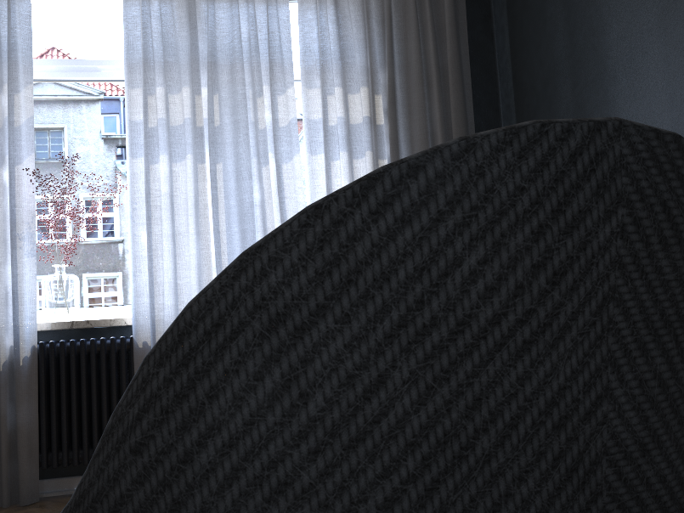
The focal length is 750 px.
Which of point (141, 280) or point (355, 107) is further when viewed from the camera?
point (355, 107)

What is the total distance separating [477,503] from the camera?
365 millimetres

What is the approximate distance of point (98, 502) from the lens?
0.39 metres

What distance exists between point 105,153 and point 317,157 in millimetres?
1177

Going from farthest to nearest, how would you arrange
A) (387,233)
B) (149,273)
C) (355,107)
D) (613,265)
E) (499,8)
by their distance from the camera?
(499,8) > (355,107) > (149,273) > (613,265) > (387,233)

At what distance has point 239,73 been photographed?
12.7ft

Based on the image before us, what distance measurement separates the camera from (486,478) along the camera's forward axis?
14.4 inches

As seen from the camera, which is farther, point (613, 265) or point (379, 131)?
point (379, 131)

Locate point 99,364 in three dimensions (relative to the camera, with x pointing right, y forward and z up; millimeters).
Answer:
(-1202, 3794, -538)

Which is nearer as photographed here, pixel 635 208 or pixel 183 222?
pixel 635 208

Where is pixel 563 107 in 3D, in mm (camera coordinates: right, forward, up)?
(1060, 3563, 713)

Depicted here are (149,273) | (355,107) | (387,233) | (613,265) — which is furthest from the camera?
(355,107)

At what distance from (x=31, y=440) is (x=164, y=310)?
840 millimetres

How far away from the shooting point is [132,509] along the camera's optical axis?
1.25ft

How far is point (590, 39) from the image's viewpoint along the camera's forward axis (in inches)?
129

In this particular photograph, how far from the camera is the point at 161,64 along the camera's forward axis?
3850 millimetres

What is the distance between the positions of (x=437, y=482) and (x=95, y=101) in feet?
13.6

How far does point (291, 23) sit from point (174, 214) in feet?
4.66

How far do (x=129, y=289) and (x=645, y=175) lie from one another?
3.93 meters

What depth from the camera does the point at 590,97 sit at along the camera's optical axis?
3.30 m

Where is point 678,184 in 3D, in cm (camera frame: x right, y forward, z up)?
(18, 40, 4)

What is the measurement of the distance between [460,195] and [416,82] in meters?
3.80

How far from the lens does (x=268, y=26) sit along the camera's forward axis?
12.9ft
